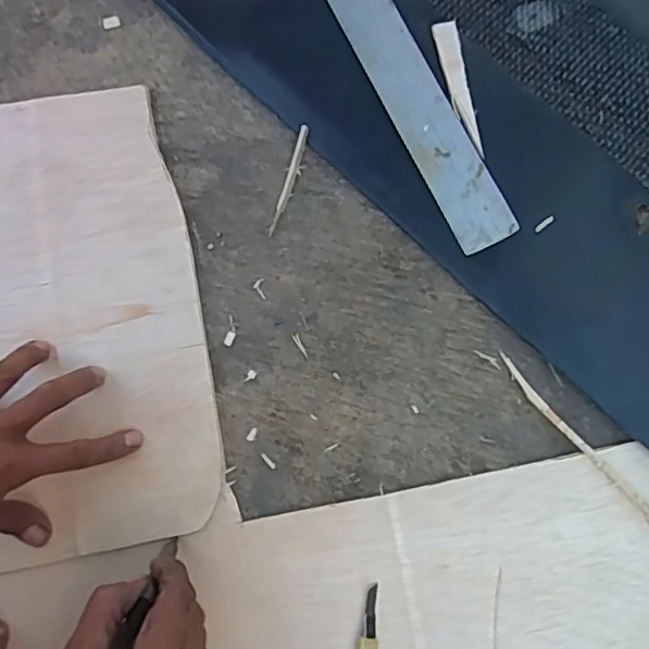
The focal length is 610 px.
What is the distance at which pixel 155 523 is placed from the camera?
468 millimetres

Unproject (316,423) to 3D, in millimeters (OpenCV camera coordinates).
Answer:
(-3, 78, 485)

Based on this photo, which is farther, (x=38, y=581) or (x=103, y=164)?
(x=103, y=164)

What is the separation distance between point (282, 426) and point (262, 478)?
0.042 metres

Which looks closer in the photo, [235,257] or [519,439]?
[519,439]

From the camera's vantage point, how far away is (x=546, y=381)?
0.477 meters

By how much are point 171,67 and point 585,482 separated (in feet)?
1.617

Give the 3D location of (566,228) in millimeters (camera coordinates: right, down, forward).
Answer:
(200, -78, 486)

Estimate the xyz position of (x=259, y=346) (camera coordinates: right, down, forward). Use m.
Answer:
(-0.049, 0.018, 0.501)

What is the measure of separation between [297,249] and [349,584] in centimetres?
26.5

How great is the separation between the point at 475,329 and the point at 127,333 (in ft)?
0.907

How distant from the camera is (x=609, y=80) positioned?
0.513 m

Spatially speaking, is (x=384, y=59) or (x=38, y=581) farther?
(x=384, y=59)

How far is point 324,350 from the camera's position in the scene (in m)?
0.496

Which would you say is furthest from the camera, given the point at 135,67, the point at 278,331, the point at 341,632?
the point at 135,67

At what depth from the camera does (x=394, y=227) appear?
0.515m

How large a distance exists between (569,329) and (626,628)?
0.227m

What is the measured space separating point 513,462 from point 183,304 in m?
0.289

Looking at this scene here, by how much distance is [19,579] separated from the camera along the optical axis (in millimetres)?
467

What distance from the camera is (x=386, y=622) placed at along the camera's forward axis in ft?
1.451

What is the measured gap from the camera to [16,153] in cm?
53.4

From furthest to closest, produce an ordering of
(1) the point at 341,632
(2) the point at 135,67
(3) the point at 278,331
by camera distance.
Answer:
1. (2) the point at 135,67
2. (3) the point at 278,331
3. (1) the point at 341,632

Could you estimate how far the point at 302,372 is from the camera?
0.494 m
